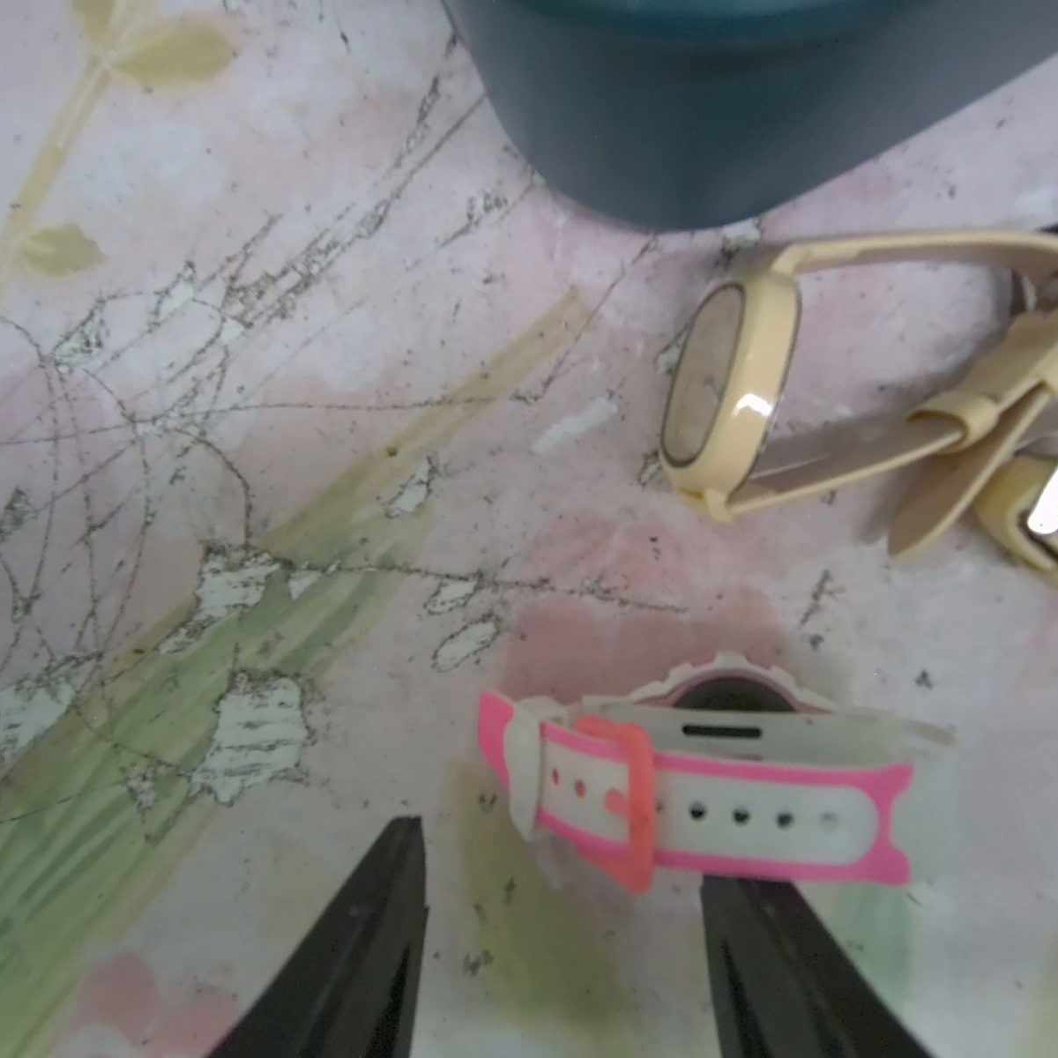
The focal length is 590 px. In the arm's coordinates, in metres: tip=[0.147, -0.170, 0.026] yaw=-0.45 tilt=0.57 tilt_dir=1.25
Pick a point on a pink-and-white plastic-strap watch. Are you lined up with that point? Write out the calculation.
Pink-and-white plastic-strap watch: at (704, 791)
Spot straight below the gripper: (574, 804)
Gap right in the picture ~ 0.019 m
Gap up in the picture ~ 0.015 m
Picture right, in the arm's axes = (cos(yaw), sin(yaw)) = (cos(-0.45), sin(-0.45)) = (0.900, -0.435)
Picture up, in the arm's axes = (-sin(yaw), cos(yaw)) = (0.435, 0.900)
Move = gap right * picture right + gap up * picture up = 0.019 * (0.900, -0.435) + 0.015 * (0.435, 0.900) = (0.024, 0.005) m
New position = tip + move = (0.147, -0.170) + (0.024, 0.005) = (0.171, -0.165) m
Length of the move = sqrt(0.024**2 + 0.005**2) = 0.025 m
Lined up (within 0.02 m)? 0.025 >= 0.02, so no
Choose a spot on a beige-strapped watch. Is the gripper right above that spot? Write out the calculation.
Beige-strapped watch: at (962, 431)
Spot straight below the gripper: (574, 804)
Gap right in the picture ~ 0.065 m
Gap up in the picture ~ 0.063 m
Picture right, in the arm's axes = (cos(yaw), sin(yaw)) = (cos(-0.45), sin(-0.45)) = (0.900, -0.435)
Picture up, in the arm's axes = (-sin(yaw), cos(yaw)) = (0.435, 0.900)
Move = gap right * picture right + gap up * picture up = 0.065 * (0.900, -0.435) + 0.063 * (0.435, 0.900) = (0.086, 0.028) m
New position = tip + move = (0.147, -0.170) + (0.086, 0.028) = (0.233, -0.142) m
Length of the move = sqrt(0.086**2 + 0.028**2) = 0.090 m
Lined up (within 0.02 m)? 0.090 >= 0.02, so no
